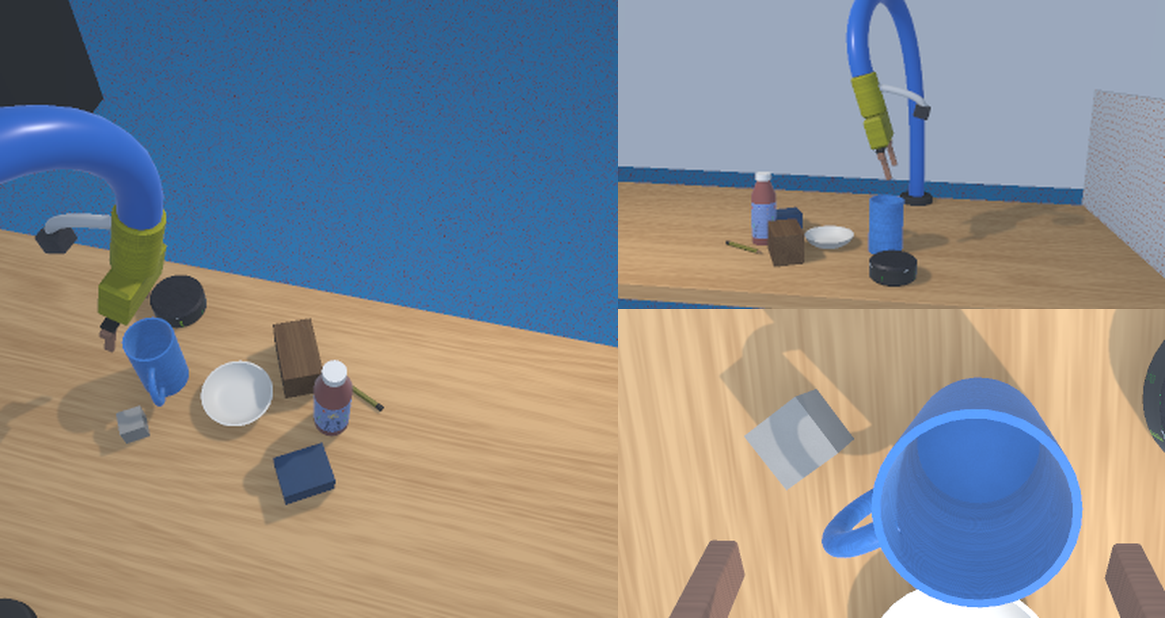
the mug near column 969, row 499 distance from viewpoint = 278 millimeters
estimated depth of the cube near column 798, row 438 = 254 millimeters
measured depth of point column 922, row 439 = 274 millimeters
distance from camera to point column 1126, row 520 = 270 millimeters
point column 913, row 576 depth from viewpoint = 181 millimeters
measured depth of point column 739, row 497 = 305 millimeters
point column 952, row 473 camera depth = 276 millimeters
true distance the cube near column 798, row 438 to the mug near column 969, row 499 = 94 millimeters
